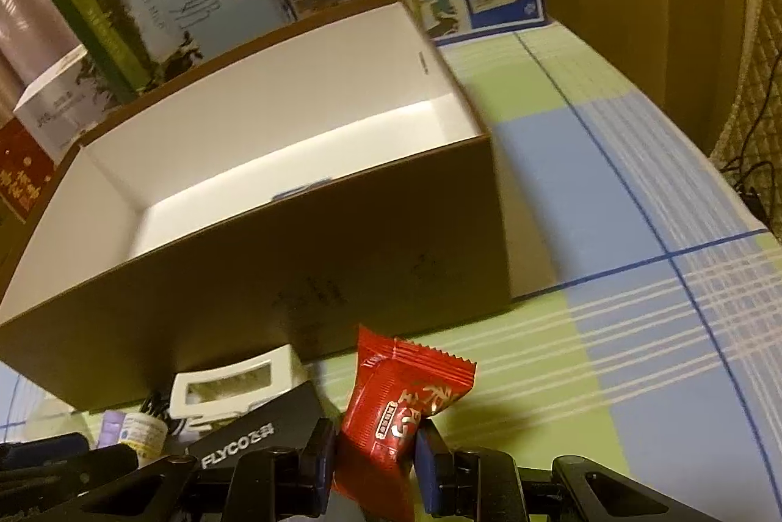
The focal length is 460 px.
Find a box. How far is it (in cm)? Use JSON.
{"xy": [251, 232], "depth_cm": 18.5}
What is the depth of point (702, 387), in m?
0.191
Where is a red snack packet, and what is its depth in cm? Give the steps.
Location: (403, 381)
Edge pixels: (362, 506), (419, 345)
Size in pixels = sqrt((419 - 362)**2 + (506 - 345)**2) = 171 px
Real size ~ 5.6 cm
Depth = focal length * real size / size in pixels = 460 * 5.6 / 171 = 15.1 cm
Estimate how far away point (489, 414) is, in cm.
22.7
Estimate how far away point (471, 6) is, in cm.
41.4
